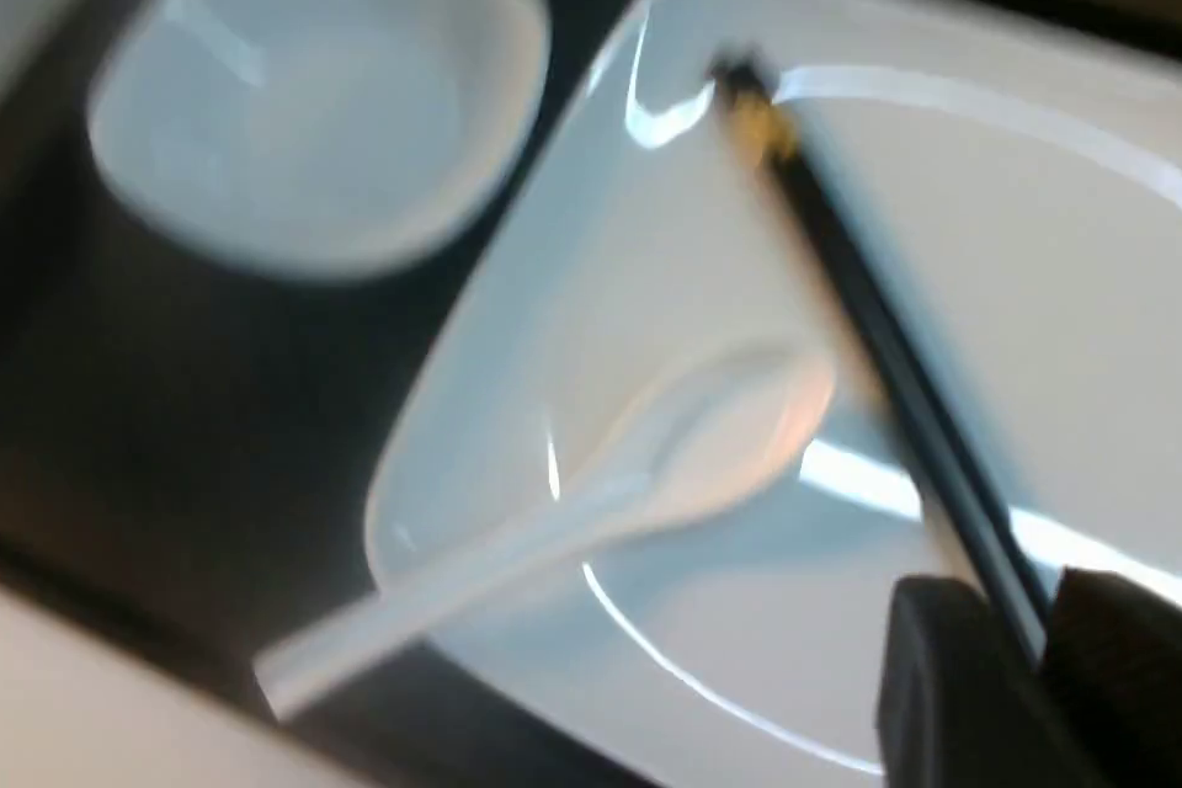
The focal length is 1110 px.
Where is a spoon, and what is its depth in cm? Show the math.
Pixel: (708, 435)
Edges: (257, 656), (834, 380)
Apparent size = sqrt((834 - 257)**2 + (656 - 380)**2) = 640 px
True size ~ 17.6 cm
Distance = focal length * true size / apparent size = 1110 * 17.6 / 640 = 30.5 cm
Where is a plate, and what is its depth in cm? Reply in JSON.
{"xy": [1112, 211], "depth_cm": 31.9}
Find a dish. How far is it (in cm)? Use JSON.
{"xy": [330, 47], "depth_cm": 34.8}
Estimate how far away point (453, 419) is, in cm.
31.5
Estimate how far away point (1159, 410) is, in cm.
30.6
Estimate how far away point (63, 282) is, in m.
0.34
